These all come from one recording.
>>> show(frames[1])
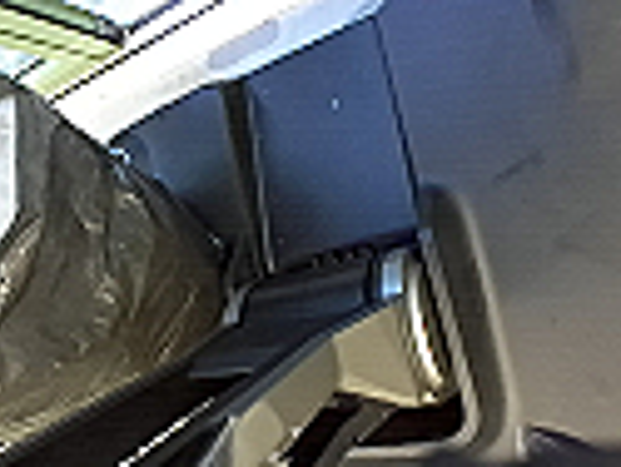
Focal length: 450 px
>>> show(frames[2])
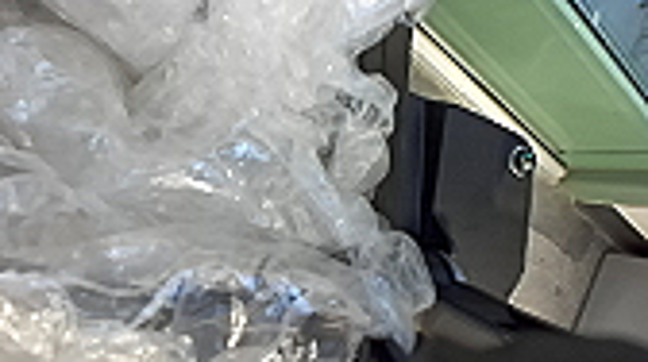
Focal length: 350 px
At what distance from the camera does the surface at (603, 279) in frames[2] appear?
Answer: 1195 mm
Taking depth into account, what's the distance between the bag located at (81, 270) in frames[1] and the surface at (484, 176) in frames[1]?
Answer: 323 mm
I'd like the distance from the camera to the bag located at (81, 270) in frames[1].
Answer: 325 mm
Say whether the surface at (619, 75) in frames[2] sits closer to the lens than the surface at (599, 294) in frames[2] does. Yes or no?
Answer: Yes
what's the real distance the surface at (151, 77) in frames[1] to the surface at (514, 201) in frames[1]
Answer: 724 mm
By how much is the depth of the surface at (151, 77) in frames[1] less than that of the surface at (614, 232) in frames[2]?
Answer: 360 mm
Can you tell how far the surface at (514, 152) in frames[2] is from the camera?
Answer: 620 mm
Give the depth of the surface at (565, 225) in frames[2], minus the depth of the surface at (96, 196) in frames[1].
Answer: 807 mm
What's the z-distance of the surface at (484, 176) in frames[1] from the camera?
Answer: 375 mm
